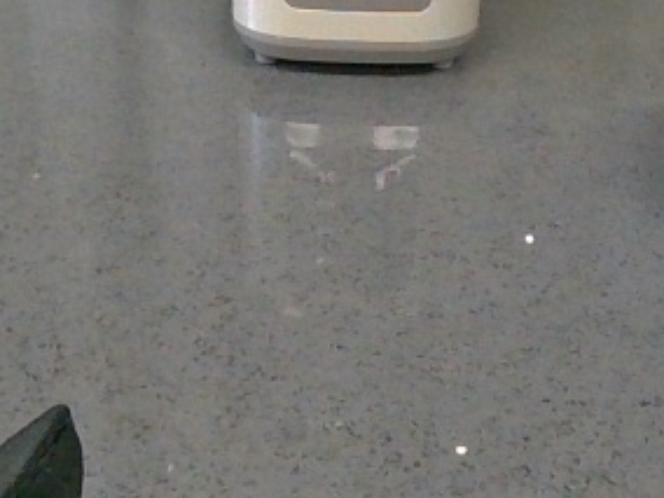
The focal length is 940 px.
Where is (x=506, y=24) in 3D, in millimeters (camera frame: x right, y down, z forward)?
(125, -160, 660)

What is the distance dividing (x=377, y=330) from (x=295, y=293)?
0.04 m

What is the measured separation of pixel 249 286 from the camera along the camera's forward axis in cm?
38.1

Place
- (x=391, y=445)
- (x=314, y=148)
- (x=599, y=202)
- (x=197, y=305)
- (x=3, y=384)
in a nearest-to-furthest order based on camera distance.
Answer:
(x=391, y=445)
(x=3, y=384)
(x=197, y=305)
(x=599, y=202)
(x=314, y=148)

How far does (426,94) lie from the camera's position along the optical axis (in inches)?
21.65

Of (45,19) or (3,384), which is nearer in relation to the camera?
(3,384)

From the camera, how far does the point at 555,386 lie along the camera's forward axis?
0.33 m

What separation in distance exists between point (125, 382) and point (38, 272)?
83 mm

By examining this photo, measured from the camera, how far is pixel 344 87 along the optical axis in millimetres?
558

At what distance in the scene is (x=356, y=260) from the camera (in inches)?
15.70

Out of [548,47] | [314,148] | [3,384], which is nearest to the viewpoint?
[3,384]

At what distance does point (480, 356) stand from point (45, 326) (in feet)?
0.54

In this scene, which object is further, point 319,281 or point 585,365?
point 319,281

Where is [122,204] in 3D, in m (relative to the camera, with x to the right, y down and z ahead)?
(-0.096, -0.021, 0.436)

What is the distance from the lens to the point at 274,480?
29.1 centimetres

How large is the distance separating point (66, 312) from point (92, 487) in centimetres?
9.6

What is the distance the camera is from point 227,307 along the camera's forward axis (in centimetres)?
36.8

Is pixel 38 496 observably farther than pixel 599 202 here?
No

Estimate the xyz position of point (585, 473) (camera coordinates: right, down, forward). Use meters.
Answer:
(0.081, 0.072, 0.294)

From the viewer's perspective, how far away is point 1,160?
0.47m

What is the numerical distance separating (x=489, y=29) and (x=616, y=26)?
0.309ft

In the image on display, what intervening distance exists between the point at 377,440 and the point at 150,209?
18.0cm

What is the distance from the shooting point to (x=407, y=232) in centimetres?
41.8
